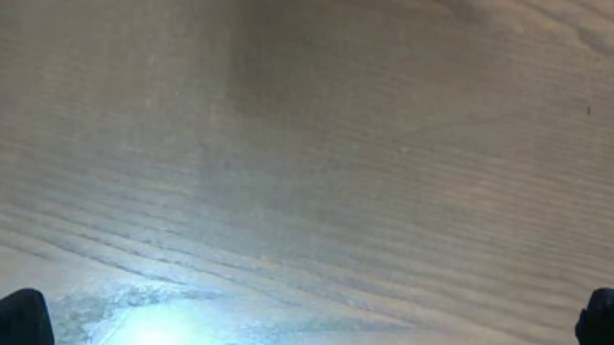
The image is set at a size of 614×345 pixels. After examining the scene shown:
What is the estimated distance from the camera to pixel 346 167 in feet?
1.035

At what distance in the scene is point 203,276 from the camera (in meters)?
0.308

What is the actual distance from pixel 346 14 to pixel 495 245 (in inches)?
6.31

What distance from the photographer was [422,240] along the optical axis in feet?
1.052

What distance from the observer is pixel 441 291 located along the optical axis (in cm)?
32.2

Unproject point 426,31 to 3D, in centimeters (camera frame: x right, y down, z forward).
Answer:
(7.0, -8.3, 31.9)

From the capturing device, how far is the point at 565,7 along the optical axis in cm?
32.7

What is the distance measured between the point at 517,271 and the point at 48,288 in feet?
0.861

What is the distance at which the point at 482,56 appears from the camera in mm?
323

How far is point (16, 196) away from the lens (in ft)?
0.976

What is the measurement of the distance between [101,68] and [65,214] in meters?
0.082

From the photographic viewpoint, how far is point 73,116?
30.0 centimetres

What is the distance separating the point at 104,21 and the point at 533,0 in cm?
25.1

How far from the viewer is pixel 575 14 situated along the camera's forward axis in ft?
1.077

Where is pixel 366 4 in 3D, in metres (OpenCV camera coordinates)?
(0.035, -0.098, 0.315)

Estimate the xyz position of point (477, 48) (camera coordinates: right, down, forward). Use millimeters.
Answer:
(101, -74, 322)

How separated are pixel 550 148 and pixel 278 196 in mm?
164

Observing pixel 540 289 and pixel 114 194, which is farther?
pixel 540 289
